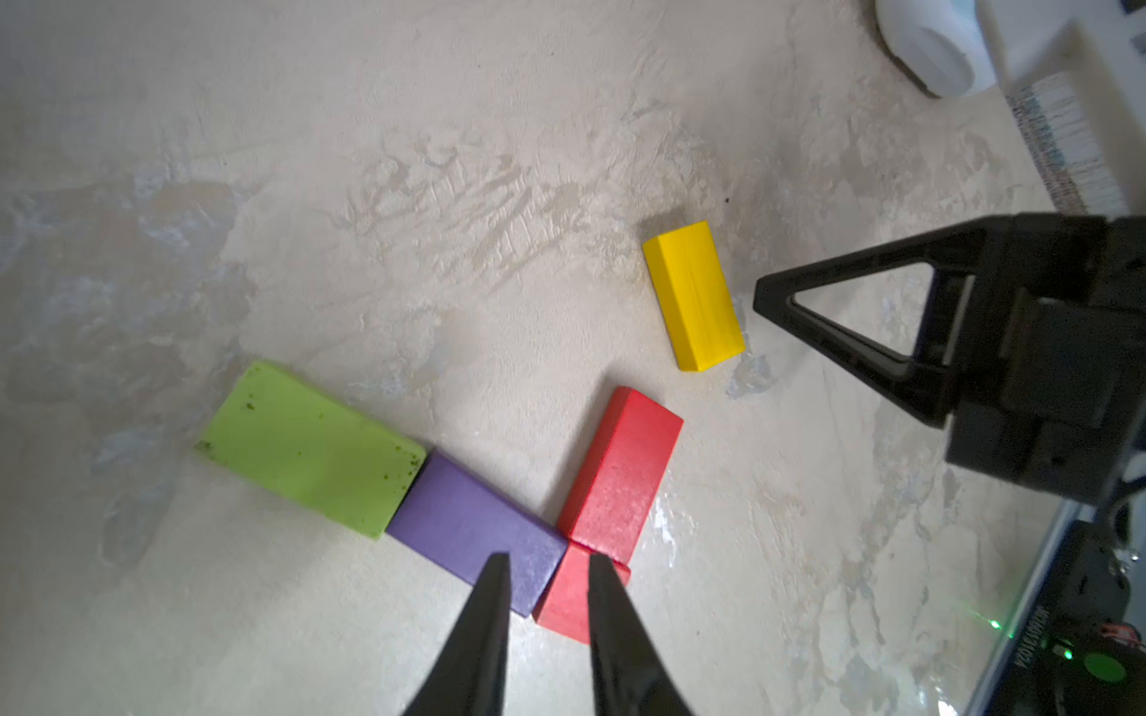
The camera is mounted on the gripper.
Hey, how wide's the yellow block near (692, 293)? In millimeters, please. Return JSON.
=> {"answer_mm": 34}
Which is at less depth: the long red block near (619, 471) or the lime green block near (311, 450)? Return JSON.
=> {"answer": "lime green block"}
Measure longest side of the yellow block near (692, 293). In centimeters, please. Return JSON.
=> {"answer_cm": 6.2}
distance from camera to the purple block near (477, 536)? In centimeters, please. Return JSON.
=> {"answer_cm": 14.2}
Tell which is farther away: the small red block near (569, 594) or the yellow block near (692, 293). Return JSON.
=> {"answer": "yellow block"}
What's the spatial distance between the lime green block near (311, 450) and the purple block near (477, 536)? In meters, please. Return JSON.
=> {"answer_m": 0.061}
